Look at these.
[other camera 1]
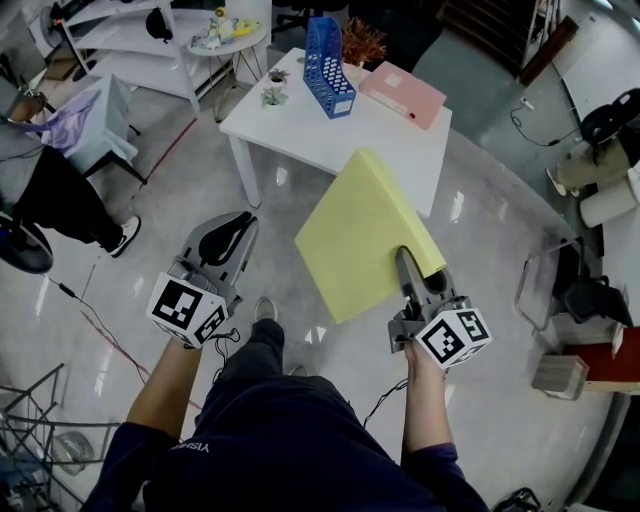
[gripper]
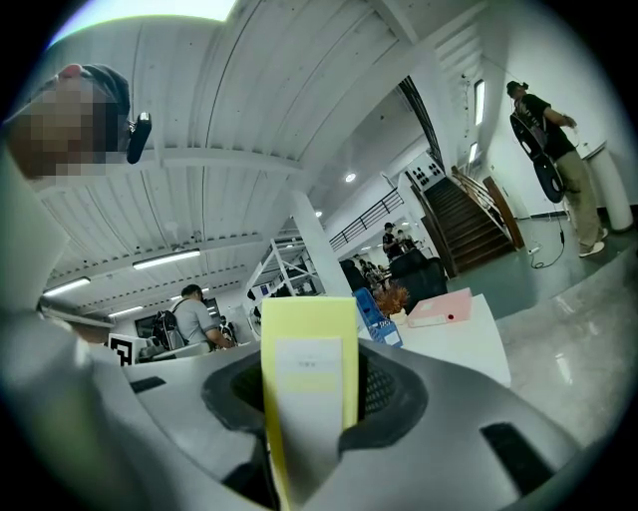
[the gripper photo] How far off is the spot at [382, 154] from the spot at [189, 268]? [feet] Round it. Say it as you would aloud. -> twenty-seven feet
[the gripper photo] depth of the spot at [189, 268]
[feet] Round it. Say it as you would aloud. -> ten feet
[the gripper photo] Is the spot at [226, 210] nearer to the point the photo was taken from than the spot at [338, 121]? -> no
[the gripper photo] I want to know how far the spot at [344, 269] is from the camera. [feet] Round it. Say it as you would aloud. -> seven feet
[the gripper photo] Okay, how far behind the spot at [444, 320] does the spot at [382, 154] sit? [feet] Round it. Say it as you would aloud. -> seventeen feet
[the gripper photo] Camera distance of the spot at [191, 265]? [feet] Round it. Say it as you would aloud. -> ten feet
